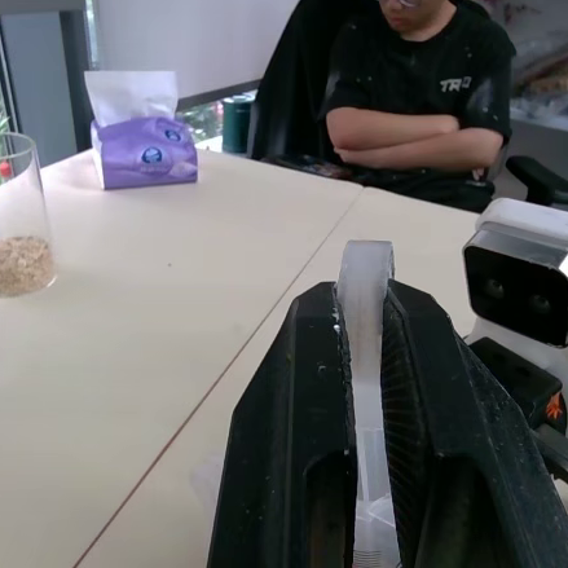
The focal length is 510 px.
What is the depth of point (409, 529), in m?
0.07
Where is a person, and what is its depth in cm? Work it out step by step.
Pixel: (418, 69)
Opposite edges: (330, 56), (510, 86)
Apparent size = sqrt((510 - 330)^2 + (86 - 56)^2) = 182 px
True size ≈ 38.7 cm
Depth = focal length * true size / apparent size = 510 * 38.7 / 182 = 108.4 cm
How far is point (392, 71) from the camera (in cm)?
106.9
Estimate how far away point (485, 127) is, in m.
1.05
